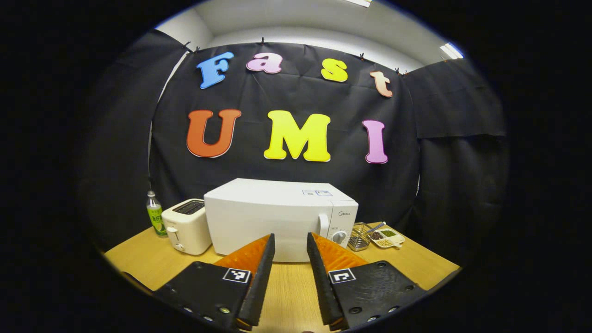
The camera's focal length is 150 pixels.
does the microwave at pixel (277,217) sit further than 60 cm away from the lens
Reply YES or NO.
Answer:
NO
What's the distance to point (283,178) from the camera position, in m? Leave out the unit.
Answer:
0.723
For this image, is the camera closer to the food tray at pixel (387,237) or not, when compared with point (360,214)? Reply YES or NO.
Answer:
YES
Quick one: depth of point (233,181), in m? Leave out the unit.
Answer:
0.516
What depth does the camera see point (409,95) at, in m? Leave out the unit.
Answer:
0.798
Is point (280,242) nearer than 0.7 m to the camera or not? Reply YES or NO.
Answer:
YES
